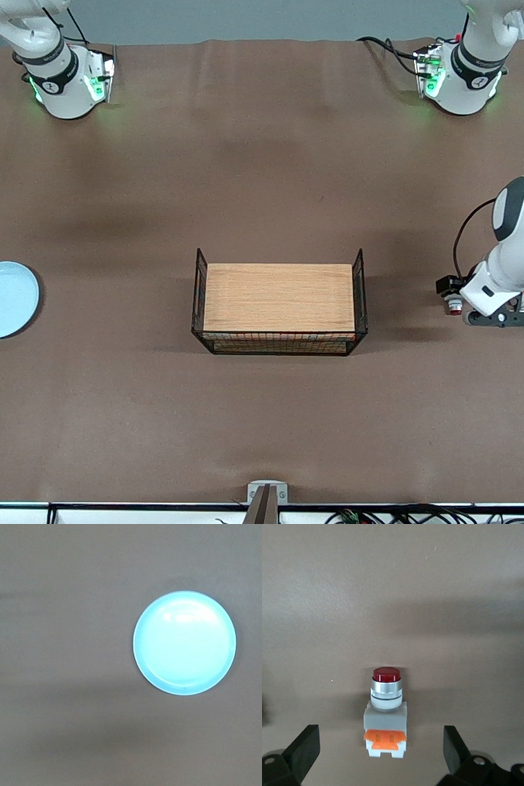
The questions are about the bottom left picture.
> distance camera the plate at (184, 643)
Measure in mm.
about 585 mm
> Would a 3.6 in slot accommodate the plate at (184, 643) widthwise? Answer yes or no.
no
